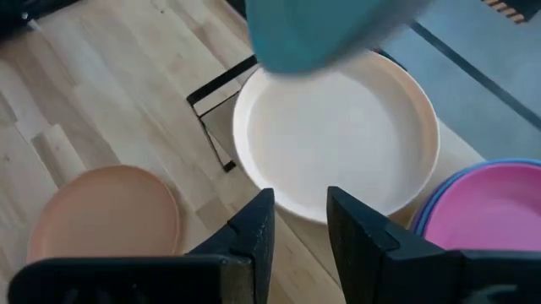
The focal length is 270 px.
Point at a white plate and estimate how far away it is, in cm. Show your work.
Position in the image: (335, 127)
Endpoints: (239, 155), (437, 125)
Size in pixels = sqrt((437 - 239)**2 + (155 - 125)**2) = 200 px
Actual size ~ 19.3 cm
Depth = focal length * actual size / size in pixels = 270 * 19.3 / 200 = 26.1 cm
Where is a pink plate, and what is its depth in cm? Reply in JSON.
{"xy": [485, 216], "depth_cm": 22.3}
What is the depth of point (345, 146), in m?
0.274
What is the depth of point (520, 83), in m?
1.585
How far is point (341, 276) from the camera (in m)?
0.087
